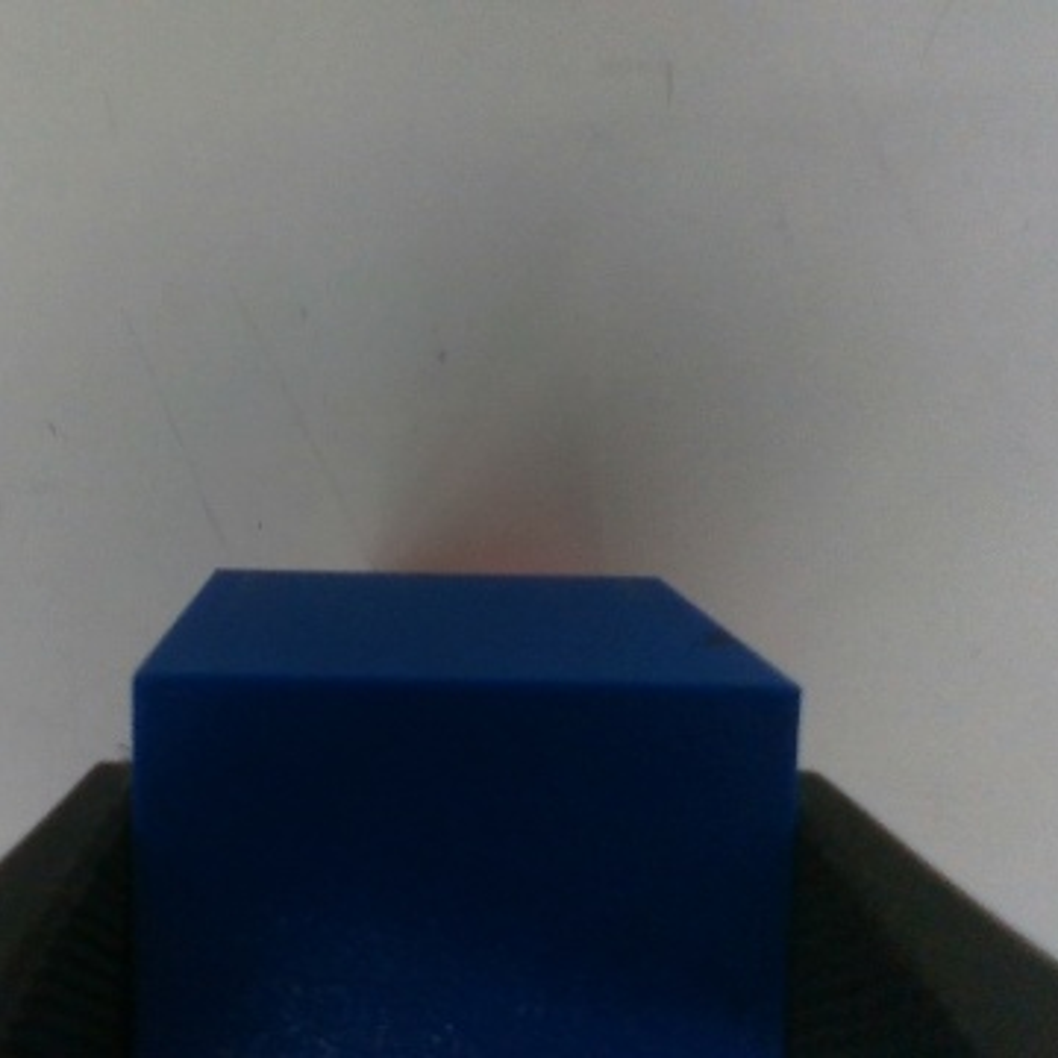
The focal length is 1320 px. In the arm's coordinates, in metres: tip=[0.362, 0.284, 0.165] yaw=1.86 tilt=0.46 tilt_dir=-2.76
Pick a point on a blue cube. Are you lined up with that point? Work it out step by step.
Blue cube: at (465, 771)
Spot straight below the gripper: (432, 894)
Error right in the picture ≈ 0.002 m
Error up in the picture ≈ 0.012 m
Picture right, in the arm's axes = (cos(yaw), sin(yaw)) = (cos(1.86), sin(1.86)) = (-0.285, 0.958)
Picture up, in the arm's axes = (-sin(yaw), cos(yaw)) = (-0.958, -0.285)
Move = error right · picture right + error up · picture up = 0.002 · (-0.285, 0.958) + 0.012 · (-0.958, -0.285) = (-0.012, -0.002) m
New position = tip + move = (0.362, 0.284) + (-0.012, -0.002) = (0.350, 0.282) m
Distance to move = √((-0.012)² + (-0.002)²) = 0.012 m
Lined up (within 0.02 m)? 0.012 < 0.02, so yes
